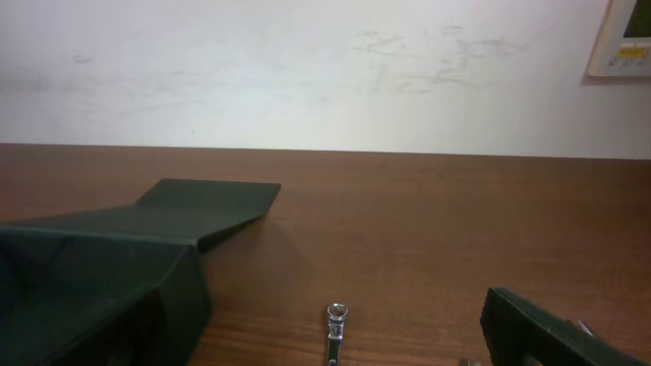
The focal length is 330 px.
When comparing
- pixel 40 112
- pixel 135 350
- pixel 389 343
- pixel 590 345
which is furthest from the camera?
pixel 40 112

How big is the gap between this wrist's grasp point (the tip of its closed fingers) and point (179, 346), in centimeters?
21.9

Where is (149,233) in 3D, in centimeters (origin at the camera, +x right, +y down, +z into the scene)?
(-15.4, 4.6, 29.1)

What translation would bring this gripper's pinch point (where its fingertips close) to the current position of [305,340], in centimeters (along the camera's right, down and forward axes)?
(-1.4, 9.9, 18.4)

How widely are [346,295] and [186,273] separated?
148mm

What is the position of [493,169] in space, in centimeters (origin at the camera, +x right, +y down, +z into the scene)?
(28.9, -2.1, 55.4)

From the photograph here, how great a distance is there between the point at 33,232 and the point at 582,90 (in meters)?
0.75

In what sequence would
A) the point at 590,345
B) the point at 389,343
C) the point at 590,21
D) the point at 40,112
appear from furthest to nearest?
the point at 40,112 → the point at 590,21 → the point at 389,343 → the point at 590,345

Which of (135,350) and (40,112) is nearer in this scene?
(135,350)

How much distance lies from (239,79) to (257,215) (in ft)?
0.94

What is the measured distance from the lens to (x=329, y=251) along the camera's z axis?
0.38 meters

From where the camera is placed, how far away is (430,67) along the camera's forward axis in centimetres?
55.1

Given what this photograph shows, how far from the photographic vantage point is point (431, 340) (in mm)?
274

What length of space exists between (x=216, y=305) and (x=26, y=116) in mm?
705

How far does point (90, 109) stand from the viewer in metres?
0.67

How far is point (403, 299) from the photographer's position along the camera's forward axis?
0.32 meters

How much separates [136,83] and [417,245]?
23.31 inches

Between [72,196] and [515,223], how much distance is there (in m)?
0.64

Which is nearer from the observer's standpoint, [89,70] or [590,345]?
[590,345]

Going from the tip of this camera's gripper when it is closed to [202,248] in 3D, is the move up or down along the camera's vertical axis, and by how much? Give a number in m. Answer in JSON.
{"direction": "down", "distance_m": 0.024}

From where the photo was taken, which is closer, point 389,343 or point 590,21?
point 389,343

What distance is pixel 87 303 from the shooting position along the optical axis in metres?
0.31

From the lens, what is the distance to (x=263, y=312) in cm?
30.5

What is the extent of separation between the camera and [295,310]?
30.6 cm

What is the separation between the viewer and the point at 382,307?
0.31 meters

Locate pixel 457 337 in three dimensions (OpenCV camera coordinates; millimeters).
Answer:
(114, 131, 276)

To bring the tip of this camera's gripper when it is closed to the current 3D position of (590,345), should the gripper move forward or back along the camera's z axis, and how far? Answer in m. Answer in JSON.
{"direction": "back", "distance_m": 0.033}
